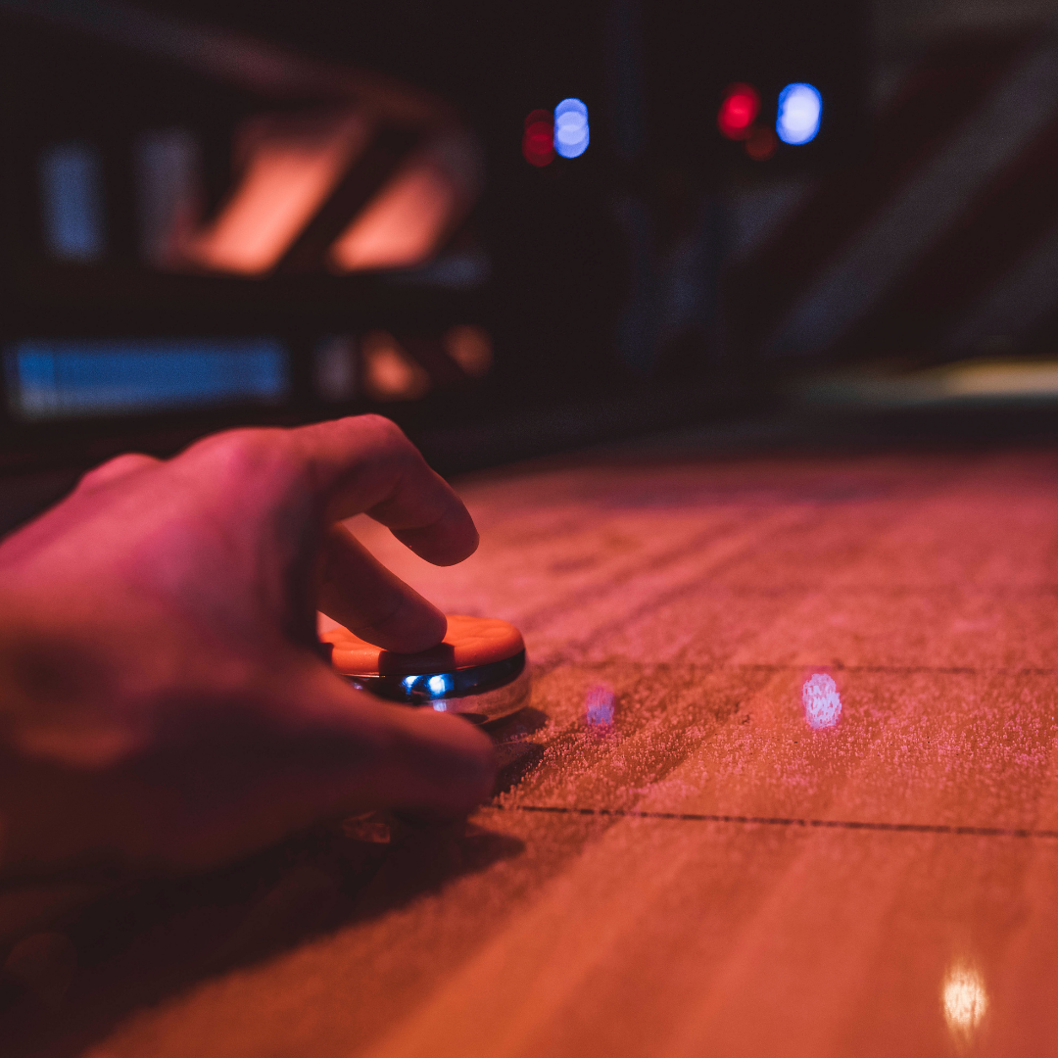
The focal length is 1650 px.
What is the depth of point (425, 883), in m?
0.37
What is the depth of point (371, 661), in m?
0.45
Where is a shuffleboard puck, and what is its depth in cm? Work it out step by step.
Position in the image: (444, 669)
Edge pixels: (331, 662), (528, 675)
Span in pixels = sqrt((528 - 331)^2 + (675 - 662)^2) = 197 px
True span: about 5.3 cm
Depth = focal length * true span / span in pixels = 1650 * 5.3 / 197 = 44.4 cm
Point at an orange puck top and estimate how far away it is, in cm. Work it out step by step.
Position in the image: (438, 658)
Edge pixels: (332, 660), (523, 642)
Span in pixels = sqrt((523 - 332)^2 + (660 - 642)^2) = 192 px
True span: about 5.2 cm
Depth = focal length * true span / span in pixels = 1650 * 5.2 / 192 = 44.7 cm
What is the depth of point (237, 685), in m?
0.34
